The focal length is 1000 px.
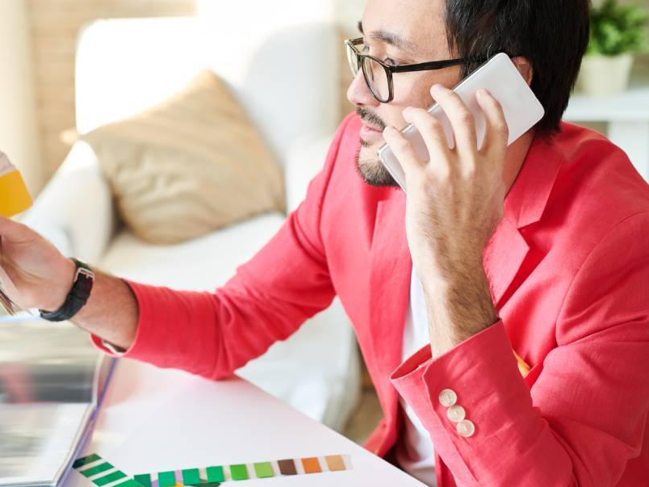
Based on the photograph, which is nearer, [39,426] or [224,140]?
[39,426]

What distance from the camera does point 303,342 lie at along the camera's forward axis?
83.3 inches

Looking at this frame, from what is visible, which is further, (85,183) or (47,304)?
(85,183)

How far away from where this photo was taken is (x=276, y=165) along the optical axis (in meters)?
2.87

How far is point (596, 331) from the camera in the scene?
1.02m

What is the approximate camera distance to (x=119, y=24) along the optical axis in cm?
290

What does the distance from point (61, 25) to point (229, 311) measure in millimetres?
2160

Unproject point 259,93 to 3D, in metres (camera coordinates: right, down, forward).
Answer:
(-0.19, -0.44, 2.91)

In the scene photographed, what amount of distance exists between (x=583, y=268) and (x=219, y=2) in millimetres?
2304

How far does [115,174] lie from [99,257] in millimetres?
236

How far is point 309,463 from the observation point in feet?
3.44

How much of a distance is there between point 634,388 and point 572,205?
0.21 meters

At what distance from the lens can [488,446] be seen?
0.93 meters

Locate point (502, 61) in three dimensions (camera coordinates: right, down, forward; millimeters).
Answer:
(180, -185, 1022)

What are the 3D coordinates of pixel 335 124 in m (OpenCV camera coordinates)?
(0.03, -0.36, 2.99)

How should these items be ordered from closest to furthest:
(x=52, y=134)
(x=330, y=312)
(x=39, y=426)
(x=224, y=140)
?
(x=39, y=426) < (x=330, y=312) < (x=224, y=140) < (x=52, y=134)

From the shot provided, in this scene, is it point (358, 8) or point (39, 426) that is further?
point (358, 8)

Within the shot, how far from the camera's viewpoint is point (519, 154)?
46.9 inches

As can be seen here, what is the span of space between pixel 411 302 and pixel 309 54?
5.67ft

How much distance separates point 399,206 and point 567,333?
334 millimetres

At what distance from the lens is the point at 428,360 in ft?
3.20

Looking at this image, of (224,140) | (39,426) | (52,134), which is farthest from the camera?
(52,134)

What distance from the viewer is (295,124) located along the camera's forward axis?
2896 millimetres
